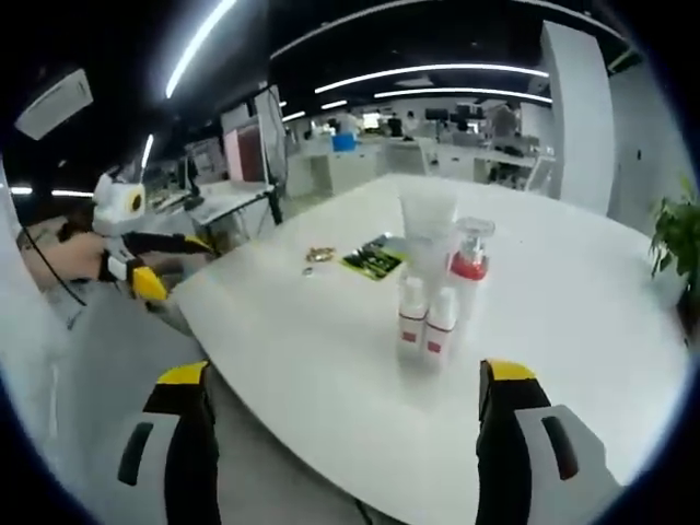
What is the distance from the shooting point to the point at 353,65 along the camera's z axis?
3.342 metres

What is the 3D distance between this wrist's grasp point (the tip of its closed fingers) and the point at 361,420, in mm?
145

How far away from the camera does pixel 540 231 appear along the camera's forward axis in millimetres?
491

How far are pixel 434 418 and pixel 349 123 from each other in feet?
16.497

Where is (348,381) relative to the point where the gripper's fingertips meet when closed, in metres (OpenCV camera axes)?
(-0.008, 0.089, 0.133)

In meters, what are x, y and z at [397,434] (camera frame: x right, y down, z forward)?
(0.054, 0.179, 0.191)

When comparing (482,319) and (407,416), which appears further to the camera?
(482,319)

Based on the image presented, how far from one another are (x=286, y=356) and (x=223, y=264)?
1.308 ft

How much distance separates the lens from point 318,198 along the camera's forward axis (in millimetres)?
3577

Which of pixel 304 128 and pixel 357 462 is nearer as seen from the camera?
pixel 357 462

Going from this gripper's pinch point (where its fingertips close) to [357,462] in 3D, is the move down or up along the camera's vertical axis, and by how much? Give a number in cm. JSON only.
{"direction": "down", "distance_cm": 14.4}

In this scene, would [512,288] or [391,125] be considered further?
[391,125]

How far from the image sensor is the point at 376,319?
34.4cm

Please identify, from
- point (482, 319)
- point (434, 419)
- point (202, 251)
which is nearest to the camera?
point (434, 419)

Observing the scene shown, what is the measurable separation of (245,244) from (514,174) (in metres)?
3.272

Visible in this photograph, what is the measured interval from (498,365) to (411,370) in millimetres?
196

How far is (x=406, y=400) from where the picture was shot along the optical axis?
0.738 ft

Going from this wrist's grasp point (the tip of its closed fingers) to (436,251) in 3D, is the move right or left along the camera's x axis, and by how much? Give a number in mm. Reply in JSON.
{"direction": "right", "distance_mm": 85}

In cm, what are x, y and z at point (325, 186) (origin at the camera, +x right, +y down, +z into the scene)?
(-33.6, -127.3, 365.0)

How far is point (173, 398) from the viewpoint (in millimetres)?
62

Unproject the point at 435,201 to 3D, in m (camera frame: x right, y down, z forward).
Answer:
(0.089, -0.062, 0.212)

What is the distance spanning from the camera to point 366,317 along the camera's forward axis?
35.1 centimetres

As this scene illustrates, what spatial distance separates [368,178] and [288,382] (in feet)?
9.078

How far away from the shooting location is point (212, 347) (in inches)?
12.95

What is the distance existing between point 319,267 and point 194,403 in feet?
1.430

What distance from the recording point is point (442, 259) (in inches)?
9.20

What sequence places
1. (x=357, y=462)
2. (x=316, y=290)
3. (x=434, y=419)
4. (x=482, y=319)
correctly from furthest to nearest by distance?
1. (x=316, y=290)
2. (x=482, y=319)
3. (x=434, y=419)
4. (x=357, y=462)
